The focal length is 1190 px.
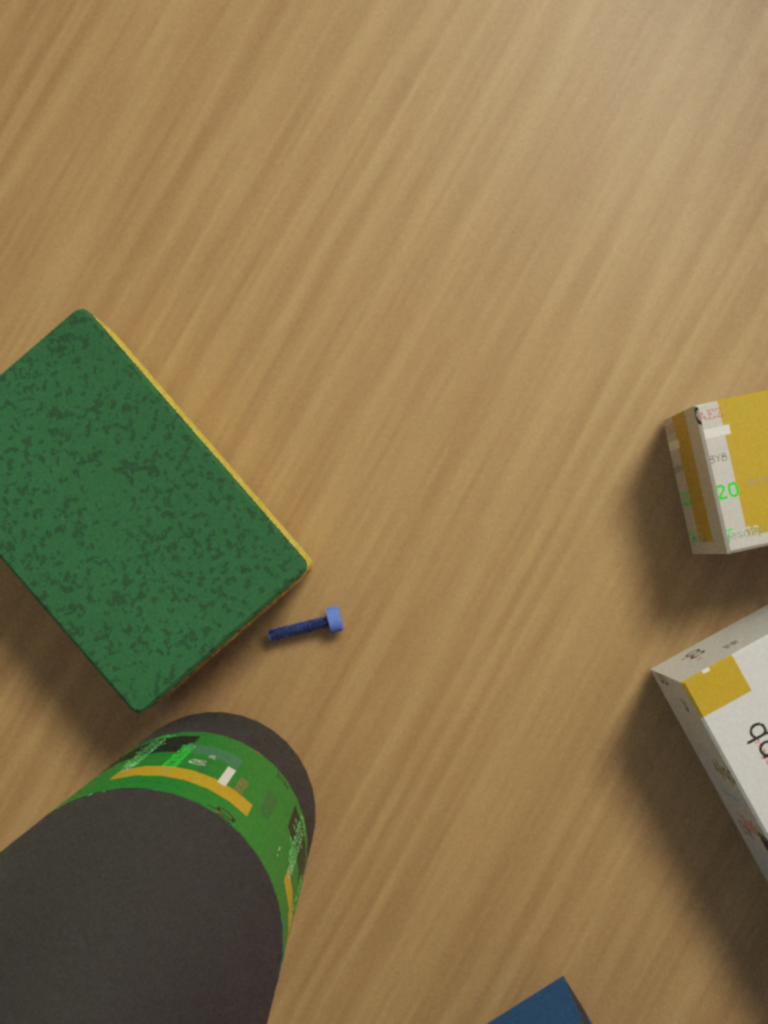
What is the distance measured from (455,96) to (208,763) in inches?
8.31

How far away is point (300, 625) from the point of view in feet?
1.141

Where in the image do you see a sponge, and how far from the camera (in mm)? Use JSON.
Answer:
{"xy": [129, 515], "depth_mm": 321}

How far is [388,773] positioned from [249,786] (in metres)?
0.085

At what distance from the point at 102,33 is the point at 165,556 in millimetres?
163

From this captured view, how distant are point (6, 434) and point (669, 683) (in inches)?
7.68

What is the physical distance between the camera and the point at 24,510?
32.1 centimetres

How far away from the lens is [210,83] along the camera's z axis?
0.359m

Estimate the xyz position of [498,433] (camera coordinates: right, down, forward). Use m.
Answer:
(0.034, -0.023, 0.355)

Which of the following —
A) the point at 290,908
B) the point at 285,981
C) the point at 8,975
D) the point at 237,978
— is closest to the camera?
the point at 8,975

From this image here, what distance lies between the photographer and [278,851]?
0.256m

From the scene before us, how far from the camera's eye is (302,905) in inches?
13.78

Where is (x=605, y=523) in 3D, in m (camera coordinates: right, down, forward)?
(0.066, 0.003, 0.354)

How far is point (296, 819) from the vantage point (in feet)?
0.975

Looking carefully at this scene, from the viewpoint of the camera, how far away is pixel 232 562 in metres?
0.321

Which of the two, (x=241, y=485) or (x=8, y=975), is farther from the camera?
(x=241, y=485)

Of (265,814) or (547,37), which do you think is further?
(547,37)

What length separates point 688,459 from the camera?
1.101ft
